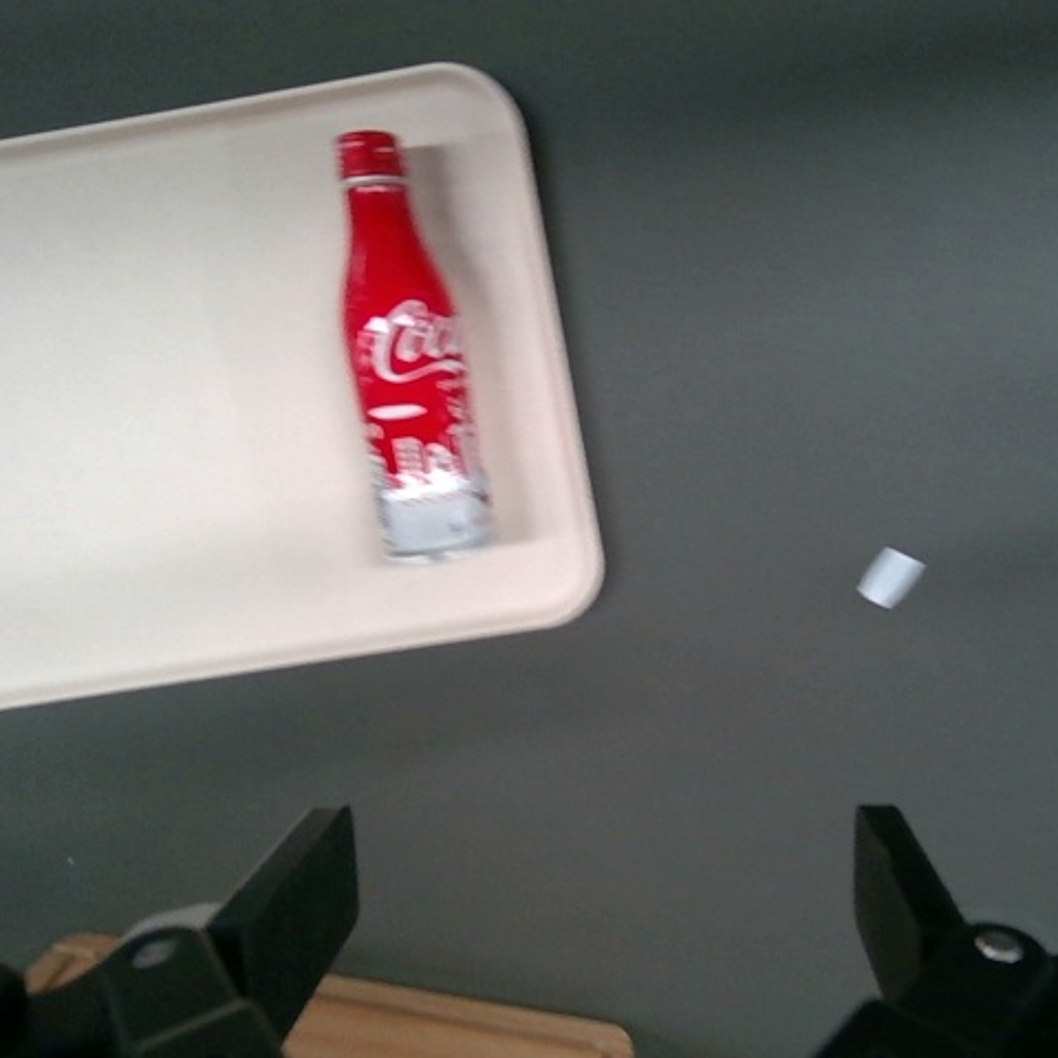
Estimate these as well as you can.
To reach the tray located at (157, 519), which way would the bottle need to slide across the image, right or left?
Answer: Left
From this view, does the bottle appear wider than 4 inches? Return a boolean.
Answer: False
Say whether the bottle appears up or down from the tray located at (157, 519) in the image.
Answer: Up
